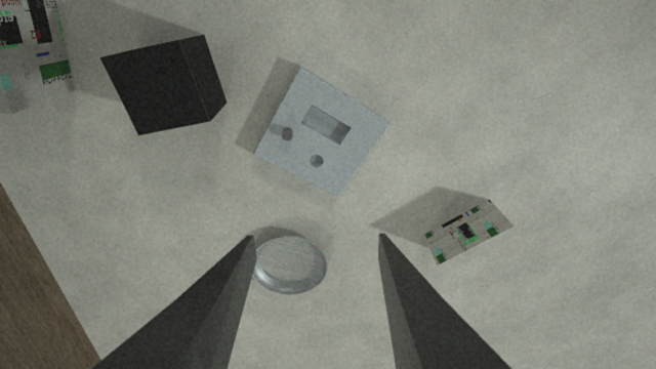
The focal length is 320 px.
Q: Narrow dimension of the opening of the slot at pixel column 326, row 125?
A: 18 mm
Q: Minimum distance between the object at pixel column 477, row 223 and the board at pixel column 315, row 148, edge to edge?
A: 110 mm
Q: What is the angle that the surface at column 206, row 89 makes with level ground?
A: 90 degrees
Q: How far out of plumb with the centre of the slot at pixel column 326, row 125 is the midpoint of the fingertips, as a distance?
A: 17 mm
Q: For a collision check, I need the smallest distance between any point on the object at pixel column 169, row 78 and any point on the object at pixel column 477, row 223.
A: 236 mm
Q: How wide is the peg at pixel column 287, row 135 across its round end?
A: 9 mm
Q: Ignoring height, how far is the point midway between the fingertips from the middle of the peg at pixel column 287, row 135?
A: 23 mm
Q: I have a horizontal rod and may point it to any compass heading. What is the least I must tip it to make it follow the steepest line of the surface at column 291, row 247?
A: 0 degrees
